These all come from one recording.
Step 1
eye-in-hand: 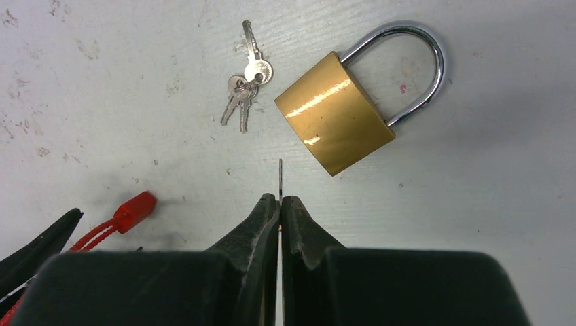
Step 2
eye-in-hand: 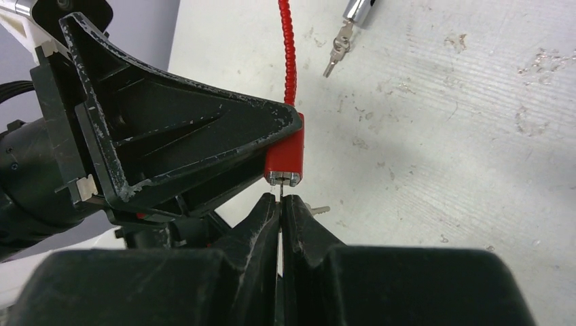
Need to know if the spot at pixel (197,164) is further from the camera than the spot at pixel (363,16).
nope
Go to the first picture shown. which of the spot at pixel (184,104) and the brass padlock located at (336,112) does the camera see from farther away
the spot at pixel (184,104)
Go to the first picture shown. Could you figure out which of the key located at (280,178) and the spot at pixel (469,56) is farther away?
the key located at (280,178)
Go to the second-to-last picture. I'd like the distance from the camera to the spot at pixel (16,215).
approx. 39.7cm
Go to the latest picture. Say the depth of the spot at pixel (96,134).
approx. 12.1cm
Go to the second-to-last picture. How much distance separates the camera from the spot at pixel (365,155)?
approx. 19.3cm
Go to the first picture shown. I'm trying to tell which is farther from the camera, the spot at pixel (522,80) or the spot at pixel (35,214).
the spot at pixel (35,214)
